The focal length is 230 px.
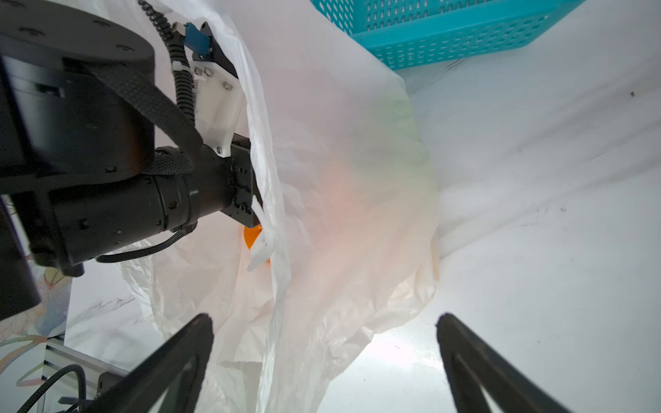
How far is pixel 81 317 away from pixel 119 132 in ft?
1.999

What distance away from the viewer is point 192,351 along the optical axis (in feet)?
0.271

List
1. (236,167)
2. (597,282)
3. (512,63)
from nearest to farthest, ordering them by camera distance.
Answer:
1. (236,167)
2. (597,282)
3. (512,63)

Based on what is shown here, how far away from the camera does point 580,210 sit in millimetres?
220

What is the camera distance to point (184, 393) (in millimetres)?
79

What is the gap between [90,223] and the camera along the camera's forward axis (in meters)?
0.123

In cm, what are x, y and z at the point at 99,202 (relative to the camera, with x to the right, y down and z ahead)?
(-11.9, 0.4, 12.4)

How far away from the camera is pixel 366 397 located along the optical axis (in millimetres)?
270

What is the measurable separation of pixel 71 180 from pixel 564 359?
15.20 inches

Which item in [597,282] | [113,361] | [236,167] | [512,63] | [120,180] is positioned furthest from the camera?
[113,361]

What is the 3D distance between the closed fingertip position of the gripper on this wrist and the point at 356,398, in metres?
0.255

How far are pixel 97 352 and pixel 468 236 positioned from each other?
678 millimetres

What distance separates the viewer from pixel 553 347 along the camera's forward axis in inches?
8.52

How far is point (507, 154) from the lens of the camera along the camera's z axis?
0.805 feet

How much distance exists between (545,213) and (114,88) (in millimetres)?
341

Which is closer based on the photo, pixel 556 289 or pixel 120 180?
pixel 120 180

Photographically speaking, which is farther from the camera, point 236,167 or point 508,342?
point 508,342

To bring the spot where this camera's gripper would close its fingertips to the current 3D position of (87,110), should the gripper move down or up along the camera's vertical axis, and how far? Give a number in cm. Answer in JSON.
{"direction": "up", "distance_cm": 8.4}

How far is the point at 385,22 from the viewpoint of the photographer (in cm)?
30.8

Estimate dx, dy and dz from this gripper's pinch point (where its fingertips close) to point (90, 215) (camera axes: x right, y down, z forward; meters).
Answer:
(-0.121, -0.040, 0.028)

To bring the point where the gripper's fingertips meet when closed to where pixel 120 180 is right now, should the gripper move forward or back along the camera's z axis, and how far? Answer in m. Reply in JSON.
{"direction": "forward", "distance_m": 0.038}

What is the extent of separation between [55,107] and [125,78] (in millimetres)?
27

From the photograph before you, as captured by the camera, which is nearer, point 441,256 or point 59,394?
point 441,256

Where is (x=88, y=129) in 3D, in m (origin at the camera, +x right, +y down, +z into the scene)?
(-0.102, -0.027, 0.101)

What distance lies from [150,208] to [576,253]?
35.7 centimetres

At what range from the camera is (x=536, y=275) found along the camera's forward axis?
0.743 feet

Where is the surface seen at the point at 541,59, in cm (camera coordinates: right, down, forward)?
(23.2, -13.4, 24.3)
